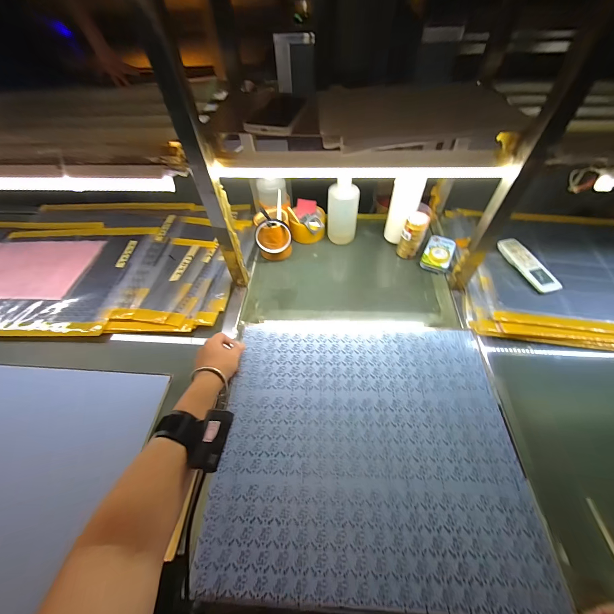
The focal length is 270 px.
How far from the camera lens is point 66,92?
128.1 cm

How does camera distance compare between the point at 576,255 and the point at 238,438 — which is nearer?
the point at 238,438

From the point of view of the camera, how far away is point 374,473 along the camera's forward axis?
0.414 meters

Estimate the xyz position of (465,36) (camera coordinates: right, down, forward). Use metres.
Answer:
(0.593, -1.012, 1.016)

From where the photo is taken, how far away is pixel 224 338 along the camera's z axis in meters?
0.521

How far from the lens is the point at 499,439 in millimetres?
429

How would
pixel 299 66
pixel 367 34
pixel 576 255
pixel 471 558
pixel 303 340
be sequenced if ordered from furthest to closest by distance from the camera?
1. pixel 367 34
2. pixel 299 66
3. pixel 576 255
4. pixel 303 340
5. pixel 471 558

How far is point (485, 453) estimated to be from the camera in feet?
1.389

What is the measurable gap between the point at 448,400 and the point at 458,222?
53.6 cm

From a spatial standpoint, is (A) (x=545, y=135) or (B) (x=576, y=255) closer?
(A) (x=545, y=135)

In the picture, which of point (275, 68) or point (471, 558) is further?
point (275, 68)

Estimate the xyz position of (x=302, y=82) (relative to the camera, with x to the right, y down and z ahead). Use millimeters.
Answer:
(-21, -953, 1157)

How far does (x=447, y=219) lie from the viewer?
2.566 ft

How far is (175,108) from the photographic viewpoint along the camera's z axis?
1.185 ft

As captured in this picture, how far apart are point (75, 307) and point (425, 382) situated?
0.762m

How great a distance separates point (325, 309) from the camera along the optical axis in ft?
1.977

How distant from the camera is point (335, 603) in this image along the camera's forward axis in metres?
0.335

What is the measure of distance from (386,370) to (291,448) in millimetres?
222

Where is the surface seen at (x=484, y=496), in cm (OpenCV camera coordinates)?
(25.7, 27.4, 39.4)

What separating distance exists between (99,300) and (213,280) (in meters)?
0.258

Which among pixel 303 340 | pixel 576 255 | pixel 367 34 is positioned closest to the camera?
pixel 303 340

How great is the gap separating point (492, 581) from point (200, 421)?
0.422m

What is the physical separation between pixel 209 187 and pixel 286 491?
1.619 feet
